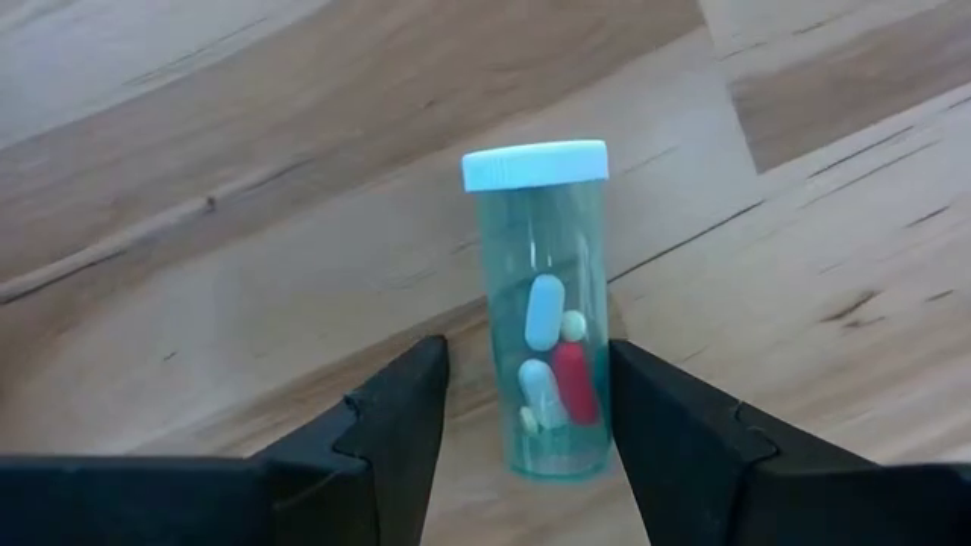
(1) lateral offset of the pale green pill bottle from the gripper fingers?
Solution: Right by 0.001 meters
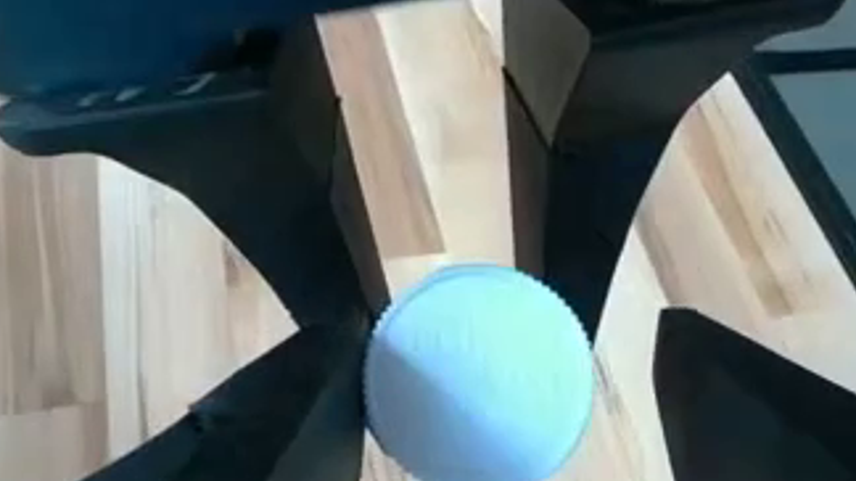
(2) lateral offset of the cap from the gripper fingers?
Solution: Left by 0.007 meters
